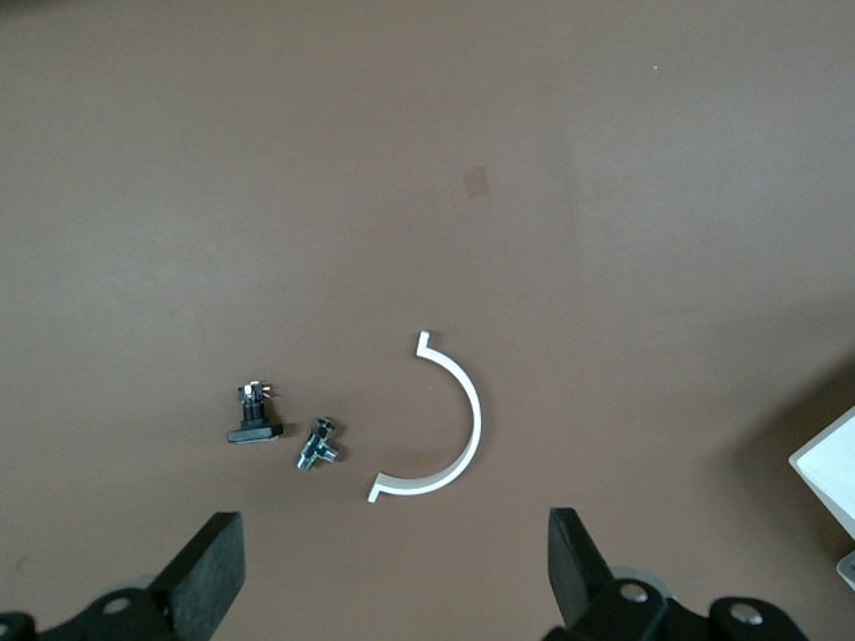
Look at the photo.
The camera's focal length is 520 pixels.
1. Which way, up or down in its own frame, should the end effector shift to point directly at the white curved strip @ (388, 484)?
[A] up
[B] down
B
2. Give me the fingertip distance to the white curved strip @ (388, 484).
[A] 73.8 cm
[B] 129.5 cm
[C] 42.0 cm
C
